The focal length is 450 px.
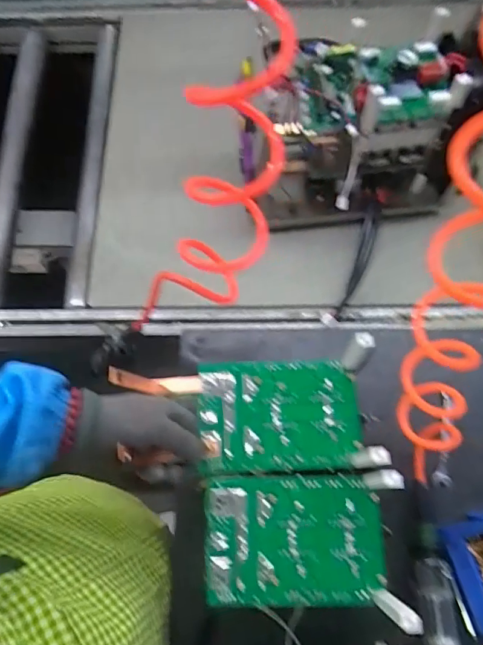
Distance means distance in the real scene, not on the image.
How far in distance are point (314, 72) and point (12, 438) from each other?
0.512 metres

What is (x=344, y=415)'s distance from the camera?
46.5 cm

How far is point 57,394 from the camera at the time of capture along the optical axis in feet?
1.326

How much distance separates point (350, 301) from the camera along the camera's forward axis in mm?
650

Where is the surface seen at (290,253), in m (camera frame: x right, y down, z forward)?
(0.075, -0.104, 0.696)

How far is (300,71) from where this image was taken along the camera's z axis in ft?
1.844

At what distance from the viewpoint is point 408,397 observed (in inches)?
18.59

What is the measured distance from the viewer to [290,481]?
0.445m

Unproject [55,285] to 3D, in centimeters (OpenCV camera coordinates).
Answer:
(-42.4, -8.3, 105.1)

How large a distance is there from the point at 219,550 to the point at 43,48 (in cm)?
101.1

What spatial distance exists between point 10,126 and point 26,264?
266 millimetres

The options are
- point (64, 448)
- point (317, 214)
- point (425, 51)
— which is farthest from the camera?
point (317, 214)

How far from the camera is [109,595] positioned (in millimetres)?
428

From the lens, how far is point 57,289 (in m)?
1.057

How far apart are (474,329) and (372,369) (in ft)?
0.509

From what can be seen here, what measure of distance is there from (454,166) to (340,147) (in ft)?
1.181

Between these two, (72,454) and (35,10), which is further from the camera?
(35,10)

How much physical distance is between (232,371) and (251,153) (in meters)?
0.272

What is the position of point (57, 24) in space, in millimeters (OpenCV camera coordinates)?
(-363, -587, 926)

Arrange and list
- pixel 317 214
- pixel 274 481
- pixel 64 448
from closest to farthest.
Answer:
pixel 64 448, pixel 274 481, pixel 317 214

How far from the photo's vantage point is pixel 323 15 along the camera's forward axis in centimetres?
87.3

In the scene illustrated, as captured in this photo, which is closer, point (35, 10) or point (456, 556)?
point (456, 556)

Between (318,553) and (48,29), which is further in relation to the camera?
(48,29)
